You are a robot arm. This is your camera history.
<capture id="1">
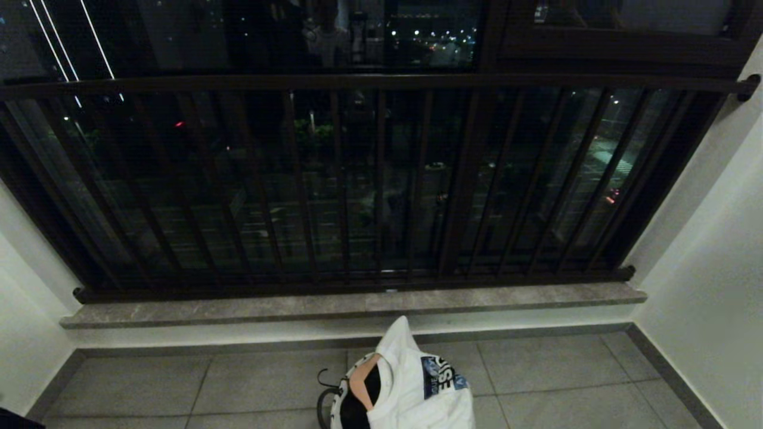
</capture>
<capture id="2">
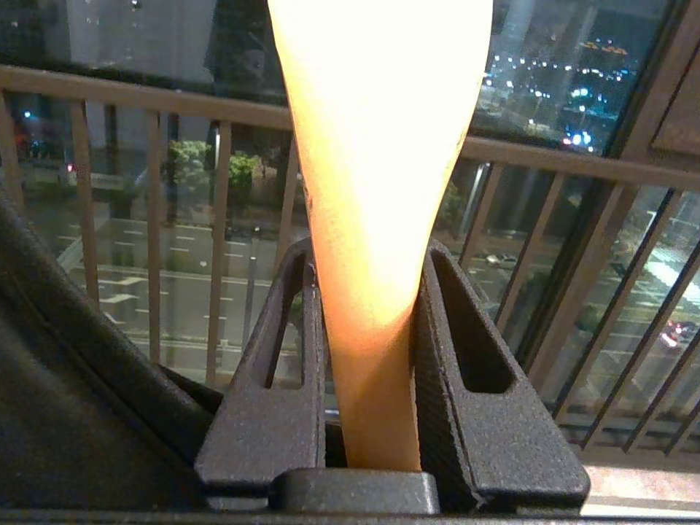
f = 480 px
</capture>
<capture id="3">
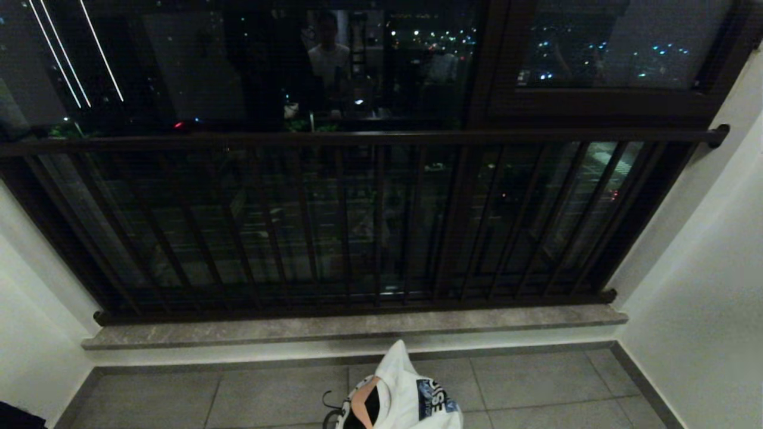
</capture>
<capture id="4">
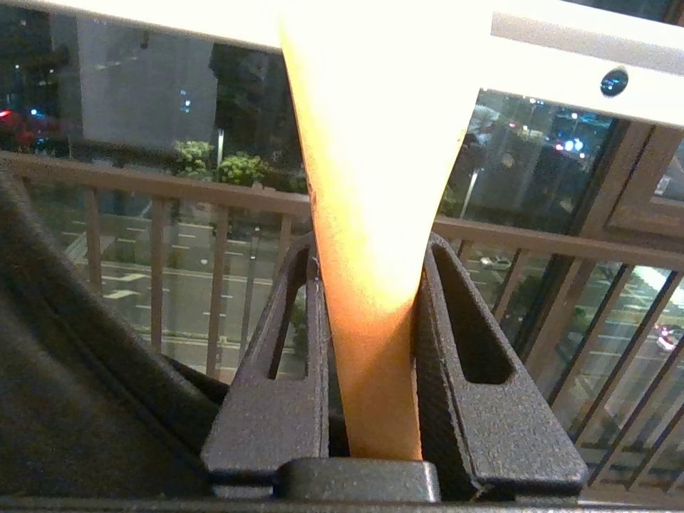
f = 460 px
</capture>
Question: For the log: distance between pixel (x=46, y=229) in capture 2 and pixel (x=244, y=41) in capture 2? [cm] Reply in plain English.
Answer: Around 56 centimetres, point to point.

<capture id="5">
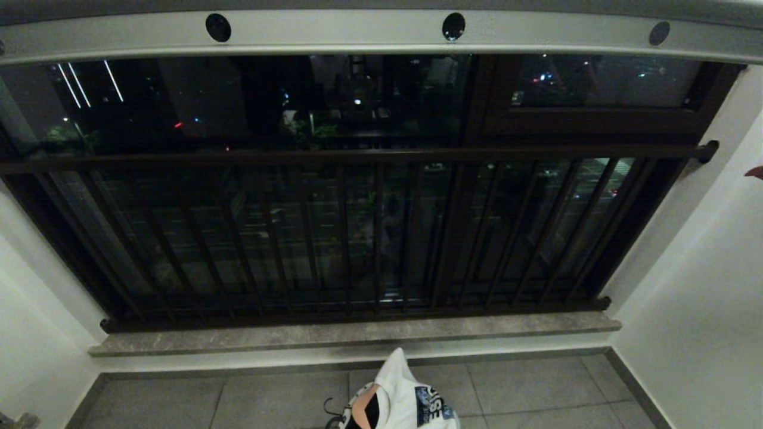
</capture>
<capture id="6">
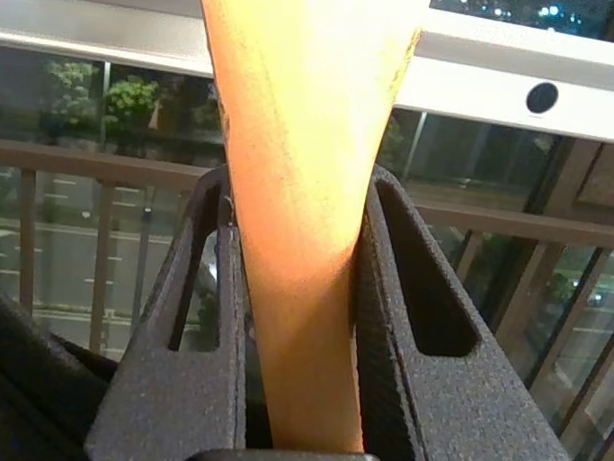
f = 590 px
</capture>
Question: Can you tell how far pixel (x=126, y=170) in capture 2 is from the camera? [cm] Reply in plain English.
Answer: 90 centimetres, roughly.

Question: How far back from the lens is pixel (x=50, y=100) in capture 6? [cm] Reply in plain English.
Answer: The depth is 91 centimetres.

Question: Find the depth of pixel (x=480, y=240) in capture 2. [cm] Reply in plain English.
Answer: 106 centimetres or so.

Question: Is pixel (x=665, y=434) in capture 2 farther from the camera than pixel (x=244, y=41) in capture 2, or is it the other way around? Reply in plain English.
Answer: pixel (x=665, y=434) in capture 2

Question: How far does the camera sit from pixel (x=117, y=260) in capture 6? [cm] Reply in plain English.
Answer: Estimated at 104 centimetres.

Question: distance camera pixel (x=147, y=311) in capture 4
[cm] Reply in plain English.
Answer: Close to 106 centimetres.

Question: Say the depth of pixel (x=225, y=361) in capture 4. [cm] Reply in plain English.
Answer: The depth is 114 centimetres.

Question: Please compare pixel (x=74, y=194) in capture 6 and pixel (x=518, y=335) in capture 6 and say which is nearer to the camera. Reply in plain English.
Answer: It looks like pixel (x=74, y=194) in capture 6 is nearer.

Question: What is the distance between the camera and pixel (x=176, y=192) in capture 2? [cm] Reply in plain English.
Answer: 93 centimetres, roughly.

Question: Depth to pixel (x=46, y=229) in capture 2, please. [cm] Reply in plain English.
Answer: It's 94 centimetres away.

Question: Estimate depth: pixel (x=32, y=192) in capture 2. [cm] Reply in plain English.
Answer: 91 centimetres from the camera.

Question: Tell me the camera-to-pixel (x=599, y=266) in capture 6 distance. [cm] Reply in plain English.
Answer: I'd say 117 centimetres.

